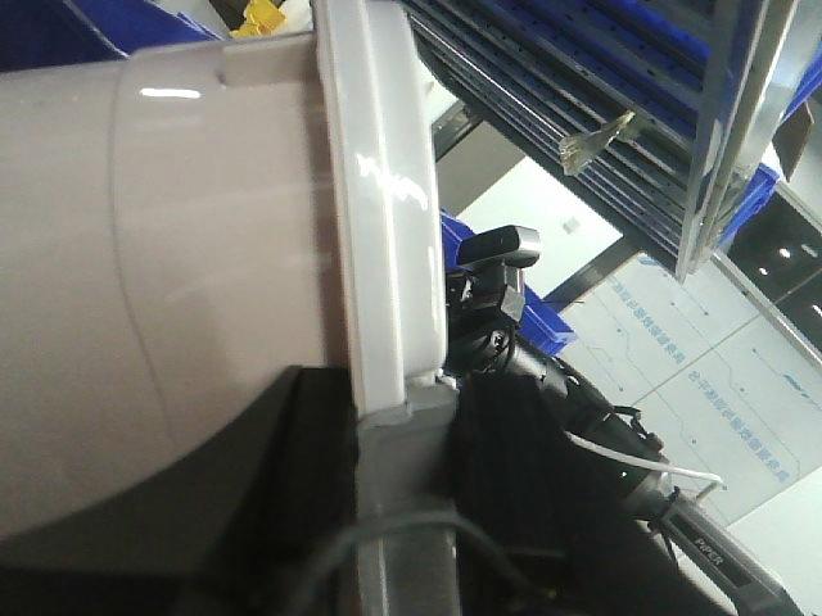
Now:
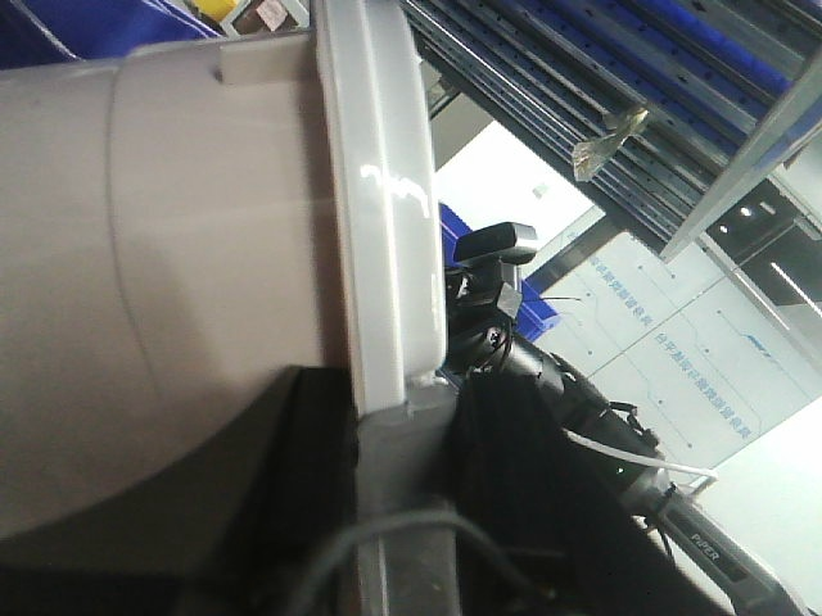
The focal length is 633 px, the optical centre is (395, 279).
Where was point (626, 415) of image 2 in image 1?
[629, 418]
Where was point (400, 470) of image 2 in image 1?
moved
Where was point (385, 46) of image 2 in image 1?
moved
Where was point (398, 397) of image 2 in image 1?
moved
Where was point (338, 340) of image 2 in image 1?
moved
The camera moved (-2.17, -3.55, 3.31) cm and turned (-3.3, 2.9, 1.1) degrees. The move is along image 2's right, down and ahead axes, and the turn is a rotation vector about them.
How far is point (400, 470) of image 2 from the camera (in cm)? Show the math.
Same point in image 1: it moved, so can't triangulate
Depth ≈ 10.3 cm
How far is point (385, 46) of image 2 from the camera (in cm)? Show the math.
Same point in image 1: it moved, so can't triangulate
Depth ≈ 9.8 cm
